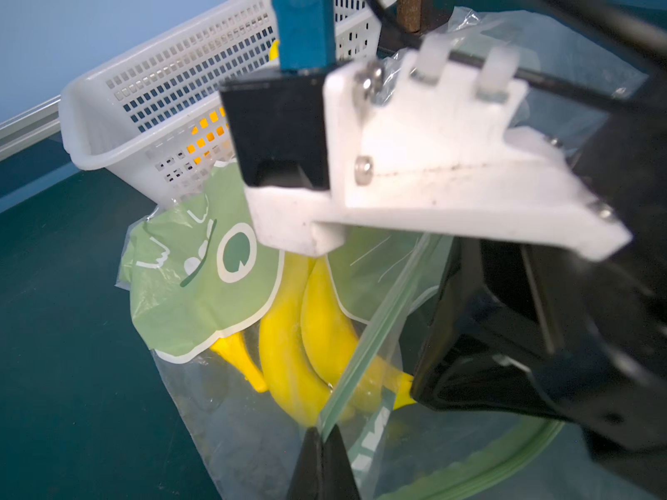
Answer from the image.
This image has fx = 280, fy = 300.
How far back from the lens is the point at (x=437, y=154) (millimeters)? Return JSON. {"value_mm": 63}
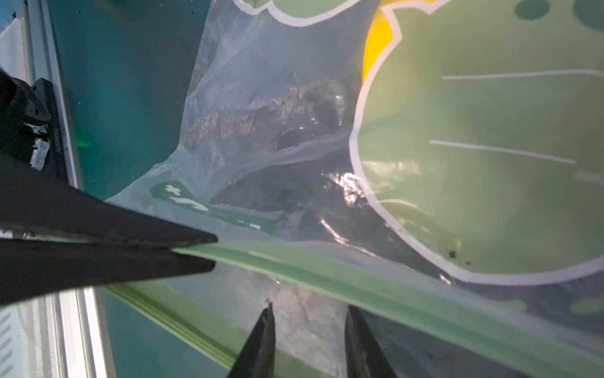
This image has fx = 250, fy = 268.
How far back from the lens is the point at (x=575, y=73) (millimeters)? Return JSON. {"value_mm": 93}
